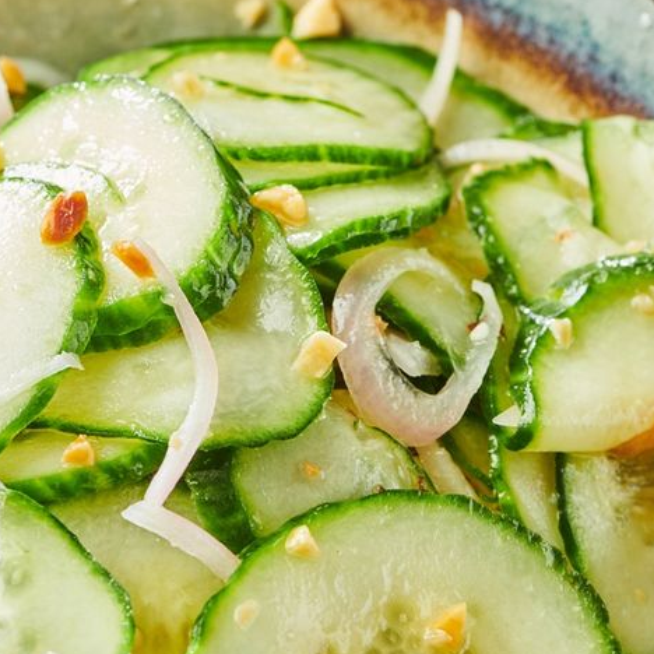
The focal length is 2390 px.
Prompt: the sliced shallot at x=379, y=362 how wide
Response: 0.7 inches

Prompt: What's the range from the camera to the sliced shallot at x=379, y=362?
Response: 9.8 inches

